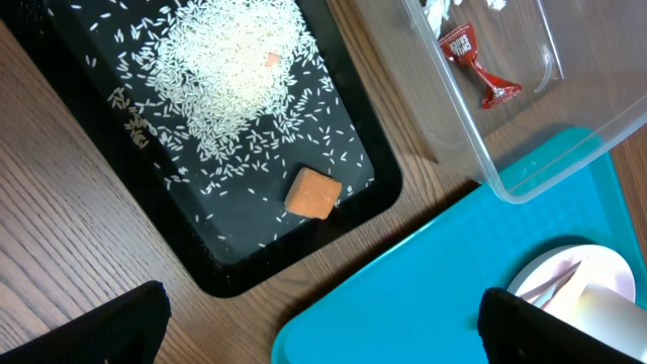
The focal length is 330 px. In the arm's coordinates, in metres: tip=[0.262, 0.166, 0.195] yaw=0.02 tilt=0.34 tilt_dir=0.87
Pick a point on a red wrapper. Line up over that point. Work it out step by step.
Red wrapper: pixel (484, 74)
Going straight down, the gripper lands at: (270, 177)
Offset right in the image: about 0.188 m
Offset up in the image: about 0.091 m
Image right, in the arm's axes = (cos(yaw), sin(yaw)) = (cos(0.02), sin(0.02)) = (1.000, 0.020)
Image up, in the arm's axes = (-sin(yaw), cos(yaw)) = (-0.020, 1.000)
Move = offset right * image right + offset up * image up = 0.188 * (1.000, 0.020) + 0.091 * (-0.020, 1.000) = (0.186, 0.095) m
Target = tip + move = (0.262, 0.166) + (0.186, 0.095) = (0.448, 0.261) m
Distance to move = sqrt(0.186^2 + 0.095^2) = 0.209 m
Lined up before the move (within 0.02 m)? 0.209 >= 0.02, so no
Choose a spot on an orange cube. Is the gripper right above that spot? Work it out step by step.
Orange cube: pixel (311, 192)
Going straight down, the gripper lands at: (270, 177)
Offset right in the image: about 0.031 m
Offset up in the image: about -0.010 m
Image right, in the arm's axes = (cos(yaw), sin(yaw)) = (cos(0.02), sin(0.02)) = (1.000, 0.020)
Image up, in the arm's axes = (-sin(yaw), cos(yaw)) = (-0.020, 1.000)
Move = offset right * image right + offset up * image up = 0.031 * (1.000, 0.020) + (-0.010) * (-0.020, 1.000) = (0.031, -0.009) m
Target = tip + move = (0.262, 0.166) + (0.031, -0.009) = (0.293, 0.157) m
Distance to move = sqrt(0.031^2 + (-0.009)^2) = 0.032 m
Lined up (within 0.02 m)? 0.032 >= 0.02, so no
